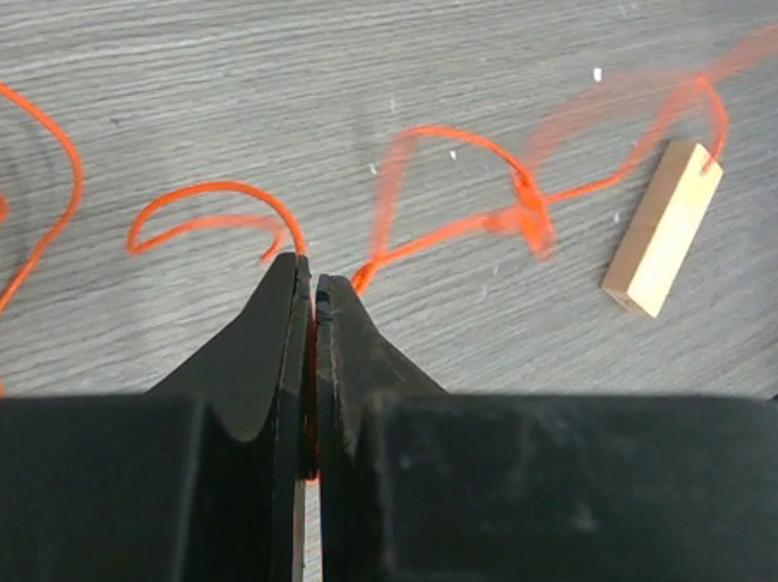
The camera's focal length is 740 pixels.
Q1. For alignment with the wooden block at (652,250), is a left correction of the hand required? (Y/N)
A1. N

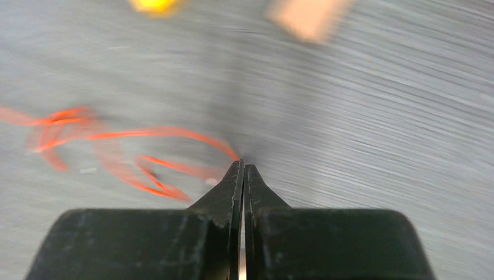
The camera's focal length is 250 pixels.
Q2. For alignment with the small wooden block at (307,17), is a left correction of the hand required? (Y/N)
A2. N

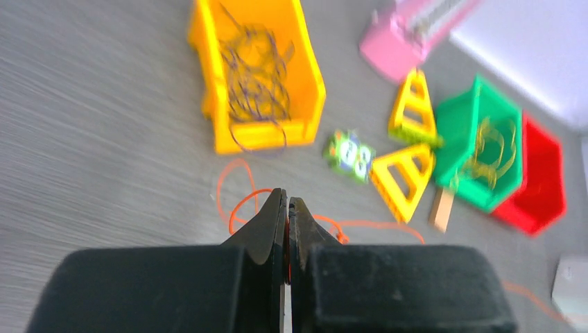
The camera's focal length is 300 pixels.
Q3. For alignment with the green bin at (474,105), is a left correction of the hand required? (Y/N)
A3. N

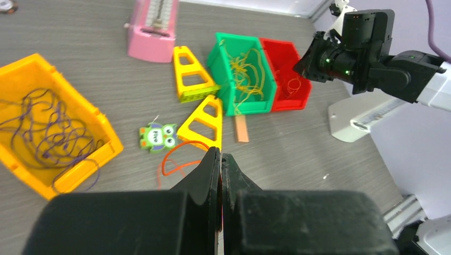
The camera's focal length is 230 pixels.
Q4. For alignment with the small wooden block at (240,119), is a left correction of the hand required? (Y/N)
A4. N

